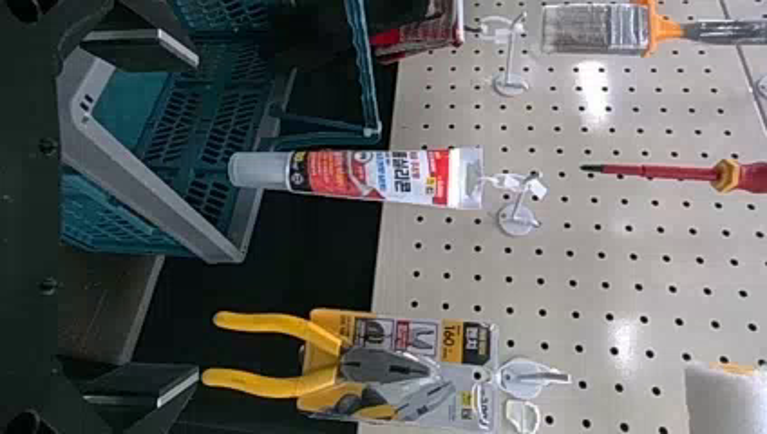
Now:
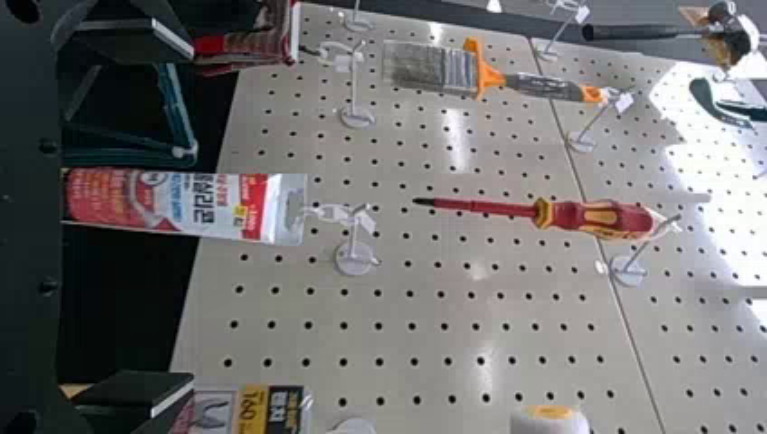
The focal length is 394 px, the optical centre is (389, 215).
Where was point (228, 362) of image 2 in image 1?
[415, 303]
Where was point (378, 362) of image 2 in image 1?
[542, 313]
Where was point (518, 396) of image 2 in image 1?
[685, 356]
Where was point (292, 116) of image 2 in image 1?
[450, 90]
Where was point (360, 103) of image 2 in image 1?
[514, 71]
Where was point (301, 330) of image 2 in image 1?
[471, 281]
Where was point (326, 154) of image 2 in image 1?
[484, 124]
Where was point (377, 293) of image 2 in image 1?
[538, 252]
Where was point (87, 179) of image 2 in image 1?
[319, 160]
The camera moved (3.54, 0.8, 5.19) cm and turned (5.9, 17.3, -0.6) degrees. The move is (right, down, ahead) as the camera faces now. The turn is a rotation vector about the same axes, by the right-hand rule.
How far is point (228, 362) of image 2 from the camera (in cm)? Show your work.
In image 1: (415, 303)
Lens distortion: small
Without the rotation = (415, 303) rotated by (-5.9, -17.3, 0.6) degrees = (292, 350)
Shift in x = 292 - 228 = 64 px
Pixels from centre = 292 - 389 = -97 px
Depth = (focal length · move right - pixels from centre · move ahead) / shift = (394 · 3.54 - (-97) · 5.19) / 64 = (1394.76 - (-503.43)) / 64 = 1898.19 / 64 = 29.7 cm
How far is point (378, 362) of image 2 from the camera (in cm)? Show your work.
In image 1: (542, 313)
Lens distortion: small
Without the rotation = (542, 313) rotated by (-5.9, -17.3, 0.6) degrees = (417, 350)
Shift in x = 417 - 378 = 39 px
Pixels from centre = 417 - 389 = 28 px
Depth = (focal length · move right - pixels from centre · move ahead) / shift = (394 · 3.54 - 28 · 5.19) / 39 = (1394.76 - 145.32) / 39 = 1249.44 / 39 = 32.0 cm
